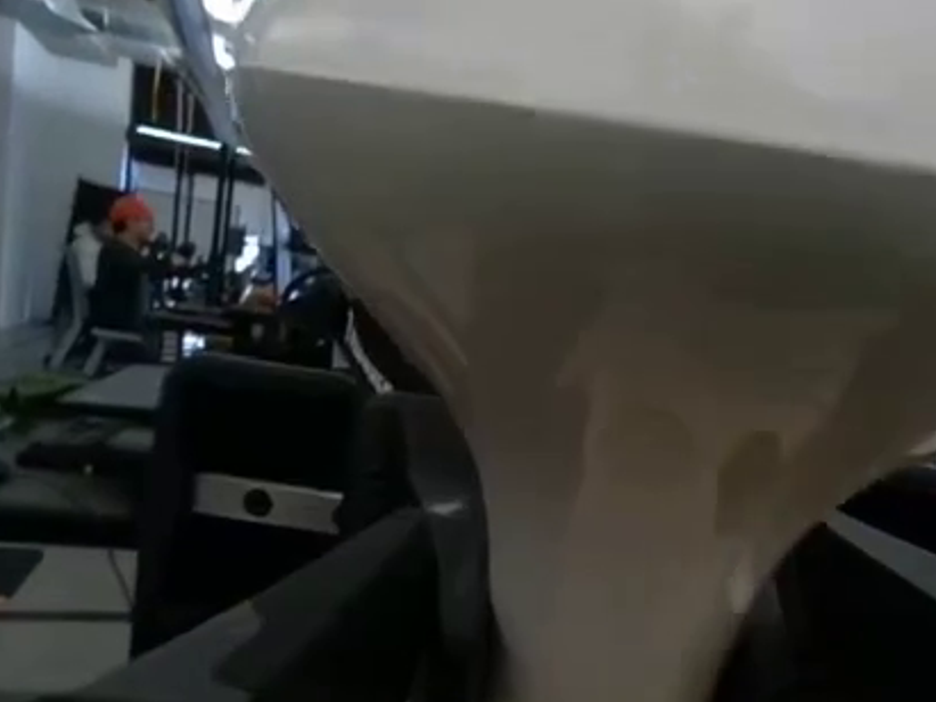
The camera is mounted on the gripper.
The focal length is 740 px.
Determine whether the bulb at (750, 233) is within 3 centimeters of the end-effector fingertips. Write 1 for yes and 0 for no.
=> 0
